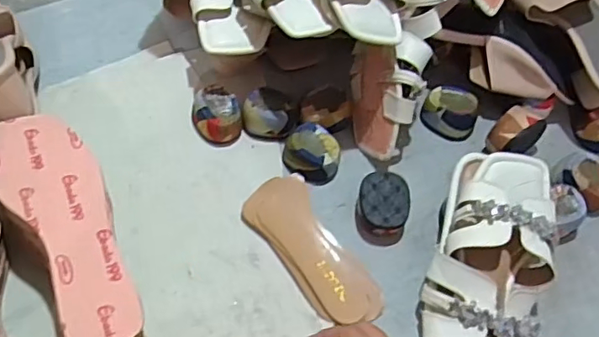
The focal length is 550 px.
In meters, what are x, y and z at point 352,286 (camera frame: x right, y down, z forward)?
(0.051, 0.115, 0.544)

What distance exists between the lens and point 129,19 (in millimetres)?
699

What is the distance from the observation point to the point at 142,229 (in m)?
0.556

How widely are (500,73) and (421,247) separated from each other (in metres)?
0.217

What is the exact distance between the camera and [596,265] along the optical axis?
0.594 metres

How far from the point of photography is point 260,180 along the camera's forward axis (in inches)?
23.44

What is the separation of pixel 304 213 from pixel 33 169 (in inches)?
10.40

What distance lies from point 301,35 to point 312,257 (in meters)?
0.216

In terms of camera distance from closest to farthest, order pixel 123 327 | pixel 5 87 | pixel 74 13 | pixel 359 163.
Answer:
pixel 123 327, pixel 5 87, pixel 359 163, pixel 74 13

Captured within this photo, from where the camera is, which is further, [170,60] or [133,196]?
[170,60]

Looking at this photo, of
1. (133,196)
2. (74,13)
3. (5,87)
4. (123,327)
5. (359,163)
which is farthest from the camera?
(74,13)

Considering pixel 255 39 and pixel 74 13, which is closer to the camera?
pixel 255 39

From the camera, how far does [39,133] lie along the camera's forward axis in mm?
501

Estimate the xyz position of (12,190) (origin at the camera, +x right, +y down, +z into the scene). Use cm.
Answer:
(-25.0, 1.9, 46.7)

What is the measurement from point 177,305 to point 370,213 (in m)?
0.209

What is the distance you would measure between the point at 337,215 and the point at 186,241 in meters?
0.158

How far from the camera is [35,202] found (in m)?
0.464

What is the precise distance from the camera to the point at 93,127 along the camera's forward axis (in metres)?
0.605

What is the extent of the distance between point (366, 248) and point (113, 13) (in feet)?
1.442

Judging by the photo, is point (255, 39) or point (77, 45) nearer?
point (255, 39)

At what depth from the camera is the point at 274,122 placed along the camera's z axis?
0.610m

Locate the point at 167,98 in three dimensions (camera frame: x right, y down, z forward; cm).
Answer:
(-15.3, -8.1, 63.5)

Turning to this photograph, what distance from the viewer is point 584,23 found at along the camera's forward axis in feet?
2.038
